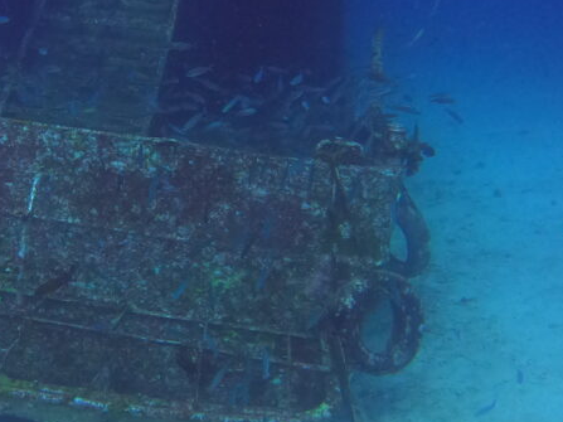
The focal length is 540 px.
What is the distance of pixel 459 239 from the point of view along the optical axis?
1132cm

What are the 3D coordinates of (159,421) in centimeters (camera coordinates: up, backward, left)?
(-172, -451, 101)

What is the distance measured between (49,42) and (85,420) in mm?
5262

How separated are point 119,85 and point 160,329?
3.53 metres

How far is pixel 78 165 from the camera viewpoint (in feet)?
14.9

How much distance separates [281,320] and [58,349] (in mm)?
1995

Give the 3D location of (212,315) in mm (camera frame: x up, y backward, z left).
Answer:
(-922, -4927, 630)

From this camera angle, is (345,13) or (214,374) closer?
(214,374)

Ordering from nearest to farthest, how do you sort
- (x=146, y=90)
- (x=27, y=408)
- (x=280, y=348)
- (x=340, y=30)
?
(x=27, y=408) < (x=280, y=348) < (x=146, y=90) < (x=340, y=30)

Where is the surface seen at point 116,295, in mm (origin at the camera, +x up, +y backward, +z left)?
(-761, -4772, 1475)

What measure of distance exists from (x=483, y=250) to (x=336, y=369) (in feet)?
20.8

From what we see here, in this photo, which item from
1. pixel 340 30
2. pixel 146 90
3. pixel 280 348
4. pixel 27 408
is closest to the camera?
pixel 27 408

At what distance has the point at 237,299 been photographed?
493 centimetres

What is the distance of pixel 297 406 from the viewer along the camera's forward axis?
4.81 metres

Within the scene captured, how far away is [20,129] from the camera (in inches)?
175

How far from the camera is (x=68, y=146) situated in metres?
4.51

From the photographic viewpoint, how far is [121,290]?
477cm

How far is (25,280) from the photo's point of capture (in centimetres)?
463

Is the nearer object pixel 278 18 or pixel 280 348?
pixel 280 348

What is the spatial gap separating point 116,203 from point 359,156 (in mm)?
2166

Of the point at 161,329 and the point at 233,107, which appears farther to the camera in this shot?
the point at 233,107

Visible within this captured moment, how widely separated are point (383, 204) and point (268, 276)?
115 cm

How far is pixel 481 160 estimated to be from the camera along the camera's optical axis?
17.2 m
